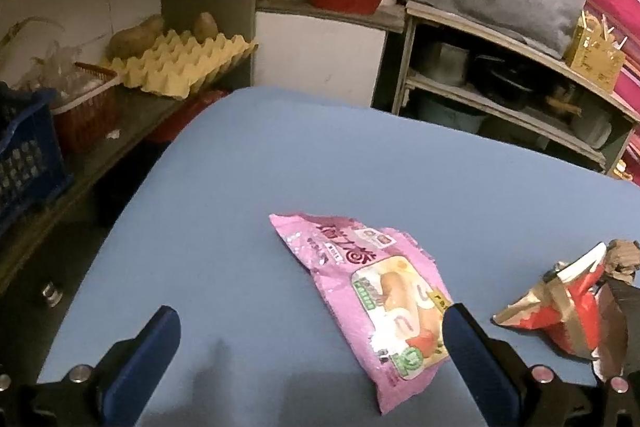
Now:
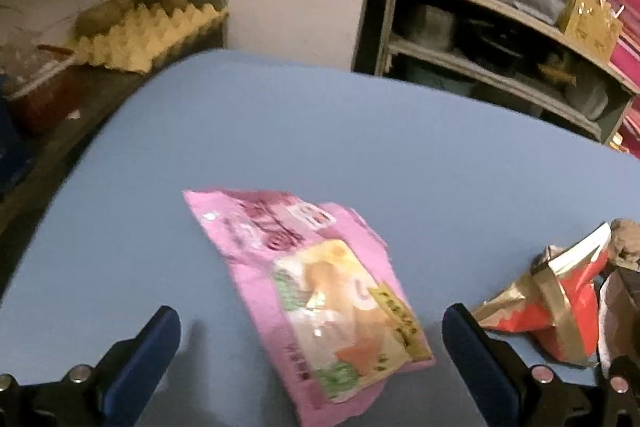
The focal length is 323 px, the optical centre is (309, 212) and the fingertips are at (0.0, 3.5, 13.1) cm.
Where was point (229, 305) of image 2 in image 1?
[310, 308]
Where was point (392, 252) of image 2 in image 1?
[438, 266]
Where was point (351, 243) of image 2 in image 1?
[410, 259]
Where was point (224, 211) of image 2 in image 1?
[307, 232]
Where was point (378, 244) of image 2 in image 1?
[429, 259]
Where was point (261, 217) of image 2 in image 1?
[336, 238]
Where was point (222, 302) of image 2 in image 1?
[301, 306]
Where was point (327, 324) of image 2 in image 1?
[399, 319]
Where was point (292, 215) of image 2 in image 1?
[359, 237]
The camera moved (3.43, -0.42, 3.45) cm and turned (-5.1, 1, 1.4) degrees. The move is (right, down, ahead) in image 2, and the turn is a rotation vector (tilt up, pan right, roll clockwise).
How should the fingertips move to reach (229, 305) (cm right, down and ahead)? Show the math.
Match in image 1: (310, 308)
Lens distortion: small
Without the rotation = (310, 308) rotated by (5.1, -1, -1.4) degrees = (306, 277)
Disparity in x = 306 - 229 = 77 px
Pixels from centre = 306 - 309 = -3 px
Depth = (focal length * move right - pixels from centre * move ahead) / disparity = (323 * 3.43 - (-3) * 3.45) / 77 = (1107.89 - (-10.35)) / 77 = 1118.24 / 77 = 14.5 cm
Right of the camera ~ -3.8 cm
Down from the camera ~ 4.4 cm
Offset = (right, down, depth) - fingertips = (-3.8, 4.4, 14.5) - (0.0, 3.5, 13.1) = (-3.8, 0.9, 1.4) cm
Between the fingers? maybe
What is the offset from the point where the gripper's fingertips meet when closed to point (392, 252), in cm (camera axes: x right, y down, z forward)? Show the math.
Match in image 1: (438, 266)
Lens distortion: too large to triangulate
Depth by eye ~ 16.0 cm
Right of the camera = (x - centre x) * depth / focal length = (392 - 309) * 16.0 / 323 = 4.1 cm
Down from the camera = (y - centre y) * depth / focal length = (252 - 212) * 16.0 / 323 = 2.0 cm
Offset = (right, down, depth) - fingertips = (4.1, 2.0, 16.0) - (0.0, 3.5, 13.1) = (4.1, -1.5, 2.9) cm
Between the fingers? no
